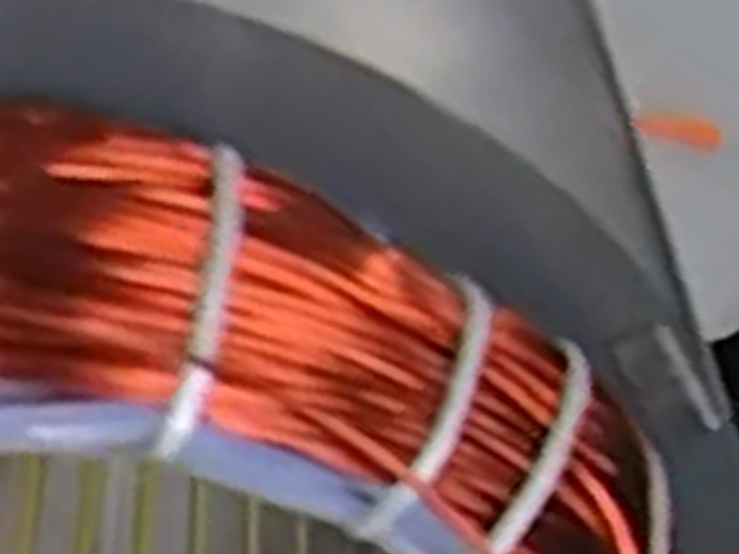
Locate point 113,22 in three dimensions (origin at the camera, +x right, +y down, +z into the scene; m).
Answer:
(-0.021, -0.021, 0.150)

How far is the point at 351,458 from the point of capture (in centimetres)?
13.8

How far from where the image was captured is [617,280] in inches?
6.55

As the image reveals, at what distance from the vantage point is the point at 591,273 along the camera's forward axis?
16.7 cm

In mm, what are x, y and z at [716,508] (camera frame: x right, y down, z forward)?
(34, 23, 181)

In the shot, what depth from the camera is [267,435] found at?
5.42 inches

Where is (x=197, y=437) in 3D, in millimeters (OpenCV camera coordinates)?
(-13, 12, 135)

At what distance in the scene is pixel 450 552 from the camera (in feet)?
0.468

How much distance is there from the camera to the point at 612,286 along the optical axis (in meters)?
0.167

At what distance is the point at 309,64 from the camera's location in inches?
6.10

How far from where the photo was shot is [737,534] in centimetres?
18.3

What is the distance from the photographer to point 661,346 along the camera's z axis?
0.170m
